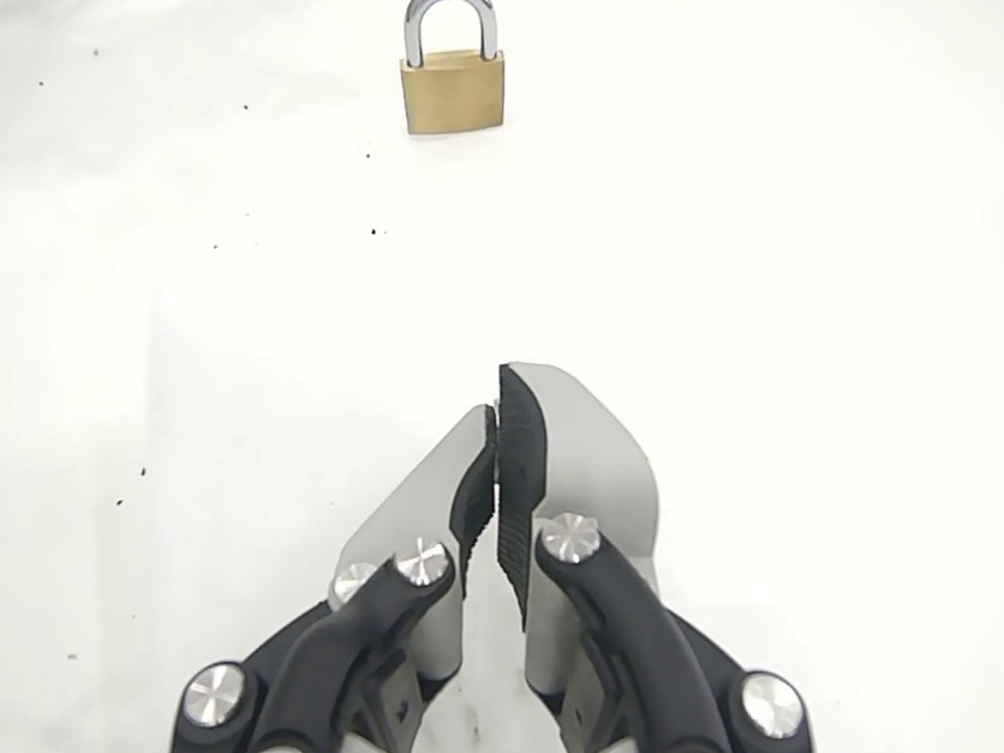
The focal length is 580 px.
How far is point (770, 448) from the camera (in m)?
0.189
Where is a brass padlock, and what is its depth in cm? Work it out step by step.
Pixel: (447, 89)
Endpoints: (405, 55), (502, 55)
Span in the image = 502 − 405 = 97 px
Actual span ≈ 4.1 cm
Distance from the camera = focal length × actual span ÷ span in the image = 580 × 4.1 ÷ 97 = 24.5 cm
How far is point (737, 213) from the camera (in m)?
0.237
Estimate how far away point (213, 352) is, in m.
0.208
